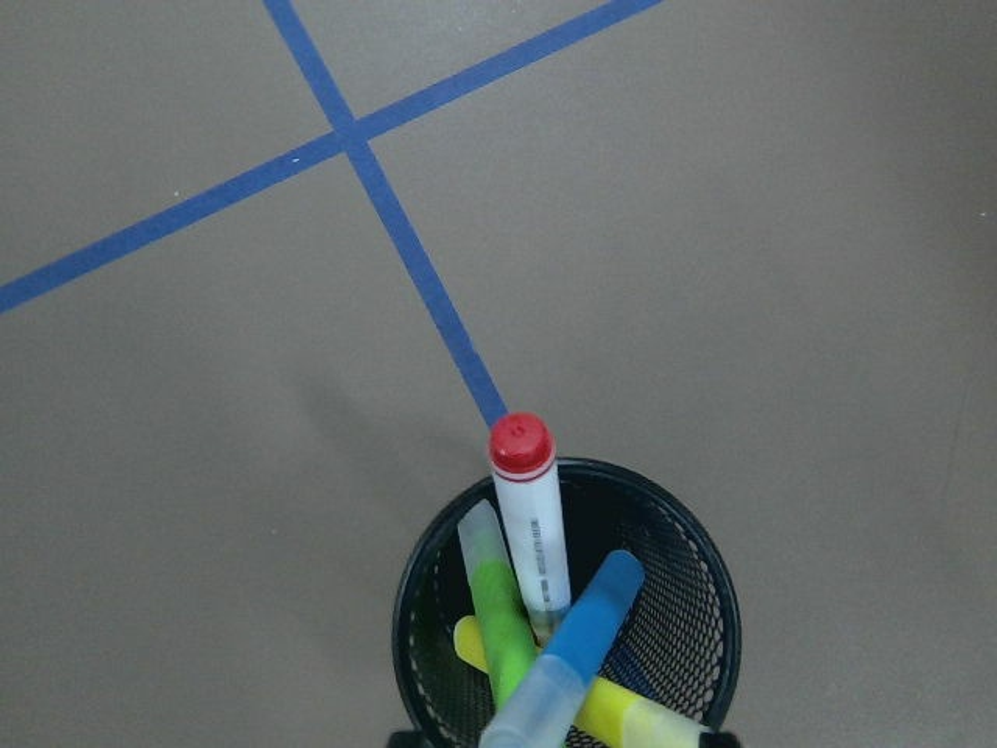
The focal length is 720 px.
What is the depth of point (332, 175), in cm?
29.7
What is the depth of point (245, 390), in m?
0.284
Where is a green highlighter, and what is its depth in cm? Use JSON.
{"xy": [510, 650], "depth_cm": 19.9}
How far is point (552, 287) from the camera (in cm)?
29.5
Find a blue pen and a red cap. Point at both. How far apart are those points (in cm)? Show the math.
Blue pen: at (541, 708), depth ~ 16.7 cm
Red cap: at (521, 444), depth ~ 16.0 cm
Gap in the image plane ~ 6.2 cm
Depth gap = 16.7 - 16.0 = 0.7 cm
Total distance = sqrt(gap in the image plane**2 + depth gap**2) = sqrt(6.2**2 + 0.7**2) = 6.2 cm
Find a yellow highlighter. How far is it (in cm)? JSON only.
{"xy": [614, 716], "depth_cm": 17.9}
